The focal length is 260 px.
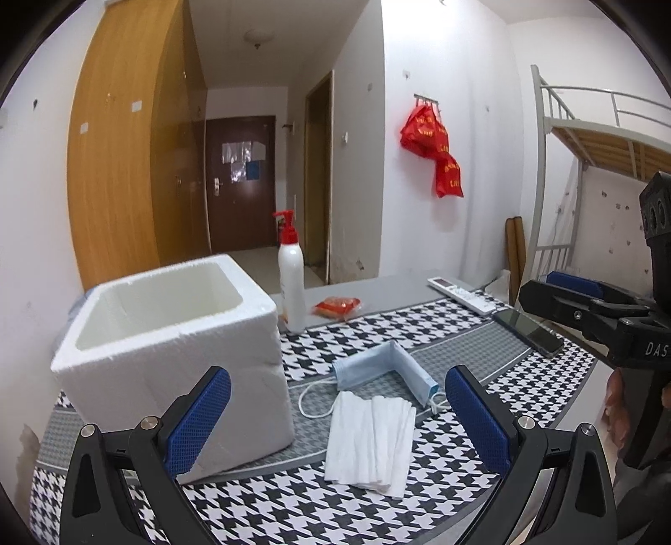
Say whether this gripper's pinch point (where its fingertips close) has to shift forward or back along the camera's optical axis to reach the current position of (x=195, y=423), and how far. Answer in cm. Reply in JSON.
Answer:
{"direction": "back", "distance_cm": 5.7}

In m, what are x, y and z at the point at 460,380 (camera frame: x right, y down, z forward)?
(0.051, 0.037, 0.094)

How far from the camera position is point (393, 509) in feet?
0.535

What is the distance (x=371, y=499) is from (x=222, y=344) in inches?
7.36

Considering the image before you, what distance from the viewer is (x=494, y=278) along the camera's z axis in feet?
6.329

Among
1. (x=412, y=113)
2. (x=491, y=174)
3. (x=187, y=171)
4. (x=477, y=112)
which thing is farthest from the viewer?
(x=187, y=171)

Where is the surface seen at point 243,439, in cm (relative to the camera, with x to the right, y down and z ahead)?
(-8.3, 12.9, 18.8)

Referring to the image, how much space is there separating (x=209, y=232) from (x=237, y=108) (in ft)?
6.319

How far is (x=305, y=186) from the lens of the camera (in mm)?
2683

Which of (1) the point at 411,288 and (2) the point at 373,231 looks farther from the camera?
(2) the point at 373,231

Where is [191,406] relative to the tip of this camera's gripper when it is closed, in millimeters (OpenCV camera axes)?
(-52, 6, -56)

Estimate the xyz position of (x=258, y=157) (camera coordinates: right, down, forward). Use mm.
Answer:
(-1142, -1947, 3269)

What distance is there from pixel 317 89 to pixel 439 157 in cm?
156.1

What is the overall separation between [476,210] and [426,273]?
1.412 metres

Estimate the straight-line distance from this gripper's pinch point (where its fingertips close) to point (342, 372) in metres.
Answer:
0.179

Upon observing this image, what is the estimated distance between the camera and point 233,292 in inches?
8.32

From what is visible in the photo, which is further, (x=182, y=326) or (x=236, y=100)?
(x=236, y=100)

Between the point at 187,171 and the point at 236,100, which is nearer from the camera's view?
the point at 187,171

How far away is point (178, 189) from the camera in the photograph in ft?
5.184

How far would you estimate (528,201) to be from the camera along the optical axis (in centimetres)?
183.2

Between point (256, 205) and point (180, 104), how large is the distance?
222.9 cm

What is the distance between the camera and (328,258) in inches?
91.13

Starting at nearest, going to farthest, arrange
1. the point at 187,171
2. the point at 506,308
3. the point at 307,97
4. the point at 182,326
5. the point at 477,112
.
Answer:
1. the point at 182,326
2. the point at 506,308
3. the point at 477,112
4. the point at 187,171
5. the point at 307,97

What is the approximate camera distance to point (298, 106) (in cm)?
259.9

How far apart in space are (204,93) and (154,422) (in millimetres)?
3843

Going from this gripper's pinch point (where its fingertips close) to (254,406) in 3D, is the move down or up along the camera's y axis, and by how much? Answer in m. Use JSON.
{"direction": "down", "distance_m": 0.058}

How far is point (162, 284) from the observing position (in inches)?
9.67
